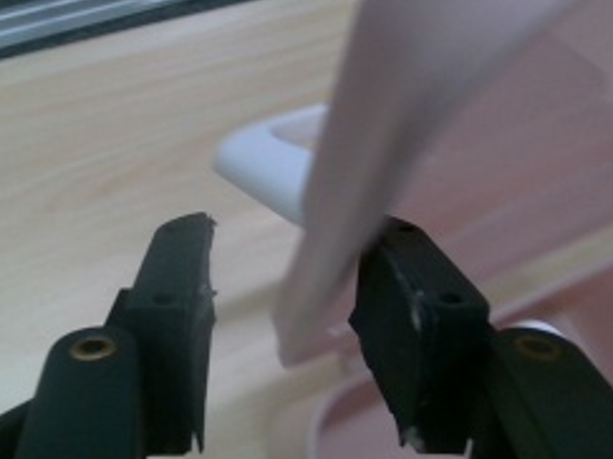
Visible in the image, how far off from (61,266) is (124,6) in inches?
40.92

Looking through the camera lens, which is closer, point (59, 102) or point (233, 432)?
point (233, 432)

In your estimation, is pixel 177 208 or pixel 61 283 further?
pixel 177 208

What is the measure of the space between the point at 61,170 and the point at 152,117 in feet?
0.223

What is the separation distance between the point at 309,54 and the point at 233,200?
0.421 feet

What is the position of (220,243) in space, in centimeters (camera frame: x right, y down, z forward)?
(-5.3, 0.8, 33.0)

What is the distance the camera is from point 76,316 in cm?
29.6

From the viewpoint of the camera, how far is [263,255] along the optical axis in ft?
1.096

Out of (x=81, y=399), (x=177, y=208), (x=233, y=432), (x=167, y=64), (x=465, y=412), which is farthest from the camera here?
(x=167, y=64)

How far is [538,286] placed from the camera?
0.368m

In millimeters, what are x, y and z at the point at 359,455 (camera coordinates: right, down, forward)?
(27, 122, 302)

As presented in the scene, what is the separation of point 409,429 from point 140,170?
28.6 cm

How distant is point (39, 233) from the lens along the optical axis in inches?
12.07

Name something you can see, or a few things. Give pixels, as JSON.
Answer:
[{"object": "pink lid", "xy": [508, 87]}]

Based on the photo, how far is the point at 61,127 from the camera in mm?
332

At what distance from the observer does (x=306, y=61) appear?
1.284 feet

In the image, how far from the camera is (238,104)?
14.44 inches

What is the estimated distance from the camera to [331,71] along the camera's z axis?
0.393m
